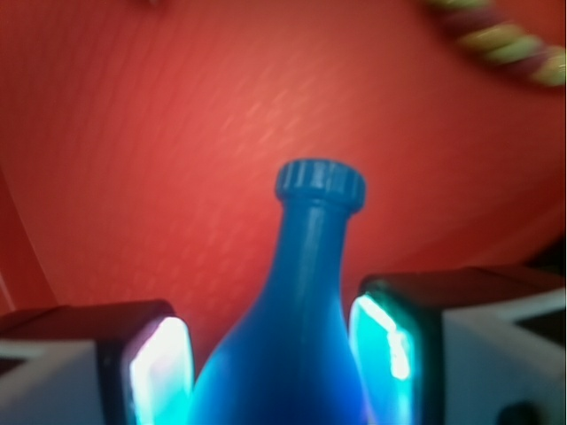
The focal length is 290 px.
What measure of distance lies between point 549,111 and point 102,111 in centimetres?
20.3

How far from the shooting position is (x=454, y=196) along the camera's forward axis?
120mm

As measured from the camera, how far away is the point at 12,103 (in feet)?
0.43

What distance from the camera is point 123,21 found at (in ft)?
0.42

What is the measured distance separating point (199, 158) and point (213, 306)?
64mm

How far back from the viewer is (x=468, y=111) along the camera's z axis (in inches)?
4.71

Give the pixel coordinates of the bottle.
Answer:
[297, 336]

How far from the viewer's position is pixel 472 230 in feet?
0.39

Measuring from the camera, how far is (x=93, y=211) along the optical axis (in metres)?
0.13

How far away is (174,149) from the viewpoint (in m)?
0.13

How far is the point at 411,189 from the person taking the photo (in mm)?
121

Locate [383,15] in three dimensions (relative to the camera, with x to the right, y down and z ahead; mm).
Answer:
(50, -88, 121)

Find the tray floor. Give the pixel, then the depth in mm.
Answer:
(177, 133), 126 mm

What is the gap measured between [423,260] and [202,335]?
9.9 cm

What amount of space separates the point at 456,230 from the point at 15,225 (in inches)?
7.81

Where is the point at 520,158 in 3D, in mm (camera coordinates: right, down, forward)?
(110, -26, 119)
